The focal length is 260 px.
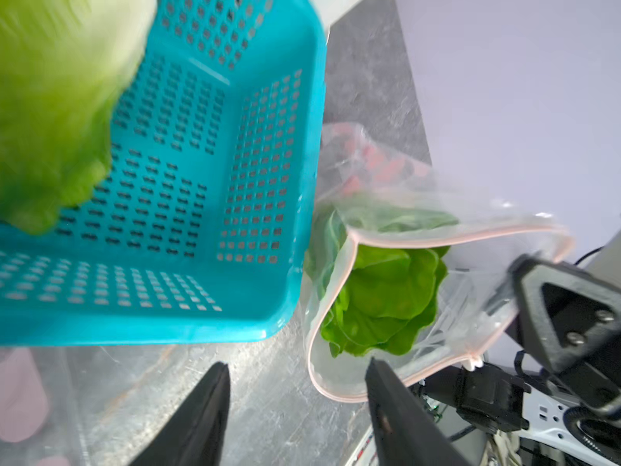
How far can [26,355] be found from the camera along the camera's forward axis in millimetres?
166

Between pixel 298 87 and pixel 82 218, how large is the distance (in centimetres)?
19.9

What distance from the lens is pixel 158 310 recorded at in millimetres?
138

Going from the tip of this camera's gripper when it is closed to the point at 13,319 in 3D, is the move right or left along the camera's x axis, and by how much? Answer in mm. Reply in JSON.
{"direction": "left", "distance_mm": 112}

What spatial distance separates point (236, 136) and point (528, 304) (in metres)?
0.265

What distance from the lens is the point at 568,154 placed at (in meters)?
0.508

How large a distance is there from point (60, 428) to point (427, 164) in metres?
0.665

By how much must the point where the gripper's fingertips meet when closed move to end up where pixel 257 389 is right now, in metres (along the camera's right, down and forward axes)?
(-0.052, 0.110, 0.188)

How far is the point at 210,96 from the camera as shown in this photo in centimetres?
26.1

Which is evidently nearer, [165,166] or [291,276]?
[291,276]

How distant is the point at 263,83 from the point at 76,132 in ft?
0.555

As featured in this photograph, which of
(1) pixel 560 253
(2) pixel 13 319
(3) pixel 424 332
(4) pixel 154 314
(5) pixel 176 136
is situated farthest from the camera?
(5) pixel 176 136

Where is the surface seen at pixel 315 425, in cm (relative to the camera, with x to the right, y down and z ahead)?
(0.6, 22.9, 33.7)

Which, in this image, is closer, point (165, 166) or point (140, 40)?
point (140, 40)

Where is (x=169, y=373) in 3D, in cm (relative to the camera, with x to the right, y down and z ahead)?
(-12.6, 11.7, 22.5)

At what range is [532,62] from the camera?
495 millimetres

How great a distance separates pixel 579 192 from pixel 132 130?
0.715 metres

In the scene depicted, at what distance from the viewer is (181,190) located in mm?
243

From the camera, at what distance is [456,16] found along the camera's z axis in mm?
533

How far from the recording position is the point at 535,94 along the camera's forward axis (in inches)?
19.91

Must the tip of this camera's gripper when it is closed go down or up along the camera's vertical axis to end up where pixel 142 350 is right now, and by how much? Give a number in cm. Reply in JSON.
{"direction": "down", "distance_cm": 4.3}

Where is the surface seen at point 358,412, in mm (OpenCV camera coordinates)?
(69, 247, 392)

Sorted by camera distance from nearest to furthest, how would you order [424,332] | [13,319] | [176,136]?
[13,319] < [424,332] < [176,136]

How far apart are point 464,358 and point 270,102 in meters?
0.255

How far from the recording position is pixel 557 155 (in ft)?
1.694

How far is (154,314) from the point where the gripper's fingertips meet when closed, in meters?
0.083

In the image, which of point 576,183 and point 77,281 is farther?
point 576,183
